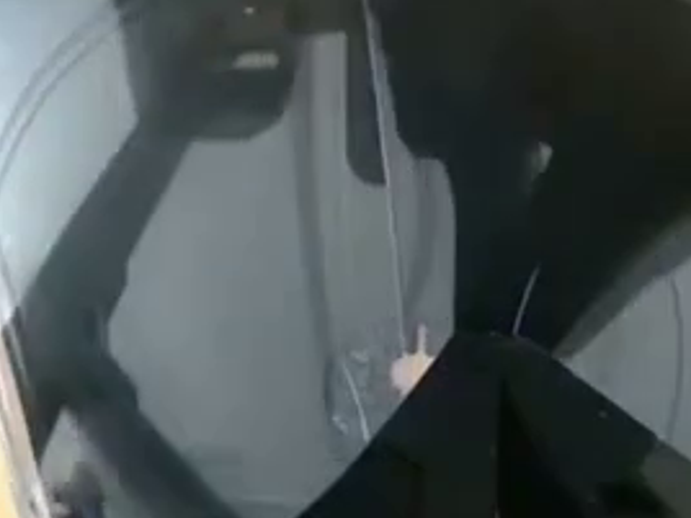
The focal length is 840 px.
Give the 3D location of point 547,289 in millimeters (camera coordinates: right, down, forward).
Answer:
(30, 5, 121)

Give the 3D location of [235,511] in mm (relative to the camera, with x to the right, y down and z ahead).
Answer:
(-19, 45, 149)

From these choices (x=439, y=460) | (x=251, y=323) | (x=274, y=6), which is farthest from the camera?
(x=251, y=323)

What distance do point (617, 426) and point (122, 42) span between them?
0.081m

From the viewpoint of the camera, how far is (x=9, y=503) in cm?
16.0

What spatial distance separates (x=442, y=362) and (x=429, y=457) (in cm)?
2.3

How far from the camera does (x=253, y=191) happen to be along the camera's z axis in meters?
0.122

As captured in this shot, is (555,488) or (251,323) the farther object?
(251,323)

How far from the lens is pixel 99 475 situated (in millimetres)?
150

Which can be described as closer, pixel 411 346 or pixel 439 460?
pixel 439 460

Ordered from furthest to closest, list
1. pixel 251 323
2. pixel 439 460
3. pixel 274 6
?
1. pixel 251 323
2. pixel 274 6
3. pixel 439 460

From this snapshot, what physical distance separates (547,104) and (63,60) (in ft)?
0.220

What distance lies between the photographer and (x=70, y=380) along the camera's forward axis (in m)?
0.143

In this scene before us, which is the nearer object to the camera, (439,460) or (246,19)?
(439,460)

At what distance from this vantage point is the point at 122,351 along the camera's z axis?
0.138 m

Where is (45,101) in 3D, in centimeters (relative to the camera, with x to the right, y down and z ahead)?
(-4.3, -2.3, 12.1)

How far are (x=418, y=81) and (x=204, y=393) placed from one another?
6.3 cm

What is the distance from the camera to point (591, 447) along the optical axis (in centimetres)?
7.1

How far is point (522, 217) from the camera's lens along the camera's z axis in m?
0.117

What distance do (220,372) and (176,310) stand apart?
1.3cm

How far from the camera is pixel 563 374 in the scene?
89mm

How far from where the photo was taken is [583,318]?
0.122 metres
